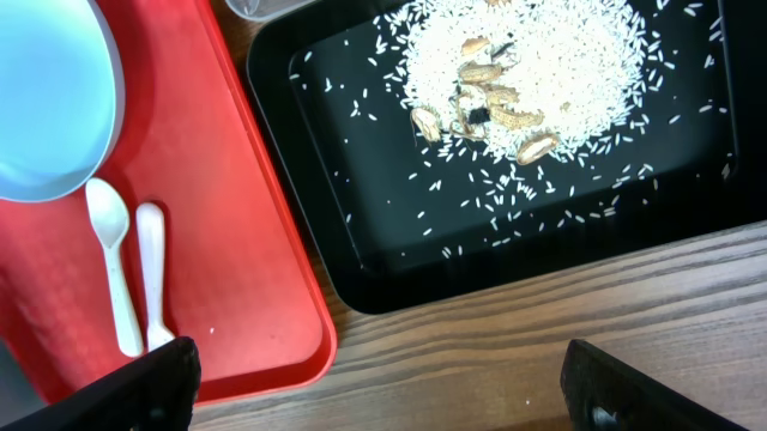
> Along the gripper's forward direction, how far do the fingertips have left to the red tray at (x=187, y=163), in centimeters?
Close to 19.8 centimeters.
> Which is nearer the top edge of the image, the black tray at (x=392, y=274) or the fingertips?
The black tray at (x=392, y=274) is closer to the top edge than the fingertips.
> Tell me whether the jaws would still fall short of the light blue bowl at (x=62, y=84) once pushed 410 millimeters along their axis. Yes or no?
no
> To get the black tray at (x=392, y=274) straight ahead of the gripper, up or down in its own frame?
To aim directly at the black tray at (x=392, y=274), the end effector must shift, in its own frame, down.
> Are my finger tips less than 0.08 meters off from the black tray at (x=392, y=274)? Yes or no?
no
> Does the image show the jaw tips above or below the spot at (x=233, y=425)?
In the image, the jaw tips are above the spot at (x=233, y=425).
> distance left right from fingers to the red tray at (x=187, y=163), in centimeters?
For the red tray at (x=187, y=163): 14.1 centimeters to the left.
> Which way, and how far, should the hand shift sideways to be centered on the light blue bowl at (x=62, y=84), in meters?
My estimate is 0.225 meters to the left.
